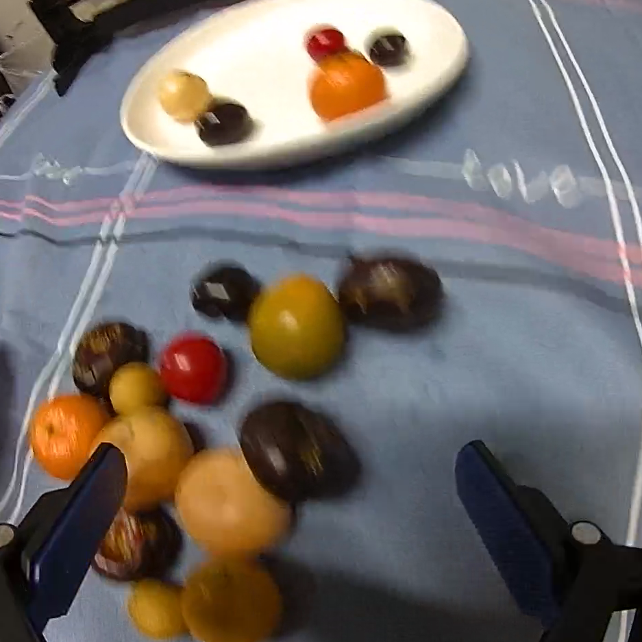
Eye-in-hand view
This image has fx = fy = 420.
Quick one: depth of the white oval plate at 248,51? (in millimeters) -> approx. 314 mm
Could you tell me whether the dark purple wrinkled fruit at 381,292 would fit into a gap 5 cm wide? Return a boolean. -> true
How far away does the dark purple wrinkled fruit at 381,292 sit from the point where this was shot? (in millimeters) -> approx. 156 mm
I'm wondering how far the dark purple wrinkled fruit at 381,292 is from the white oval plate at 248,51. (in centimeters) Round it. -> approx. 29 cm
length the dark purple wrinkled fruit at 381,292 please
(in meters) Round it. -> approx. 0.04 m
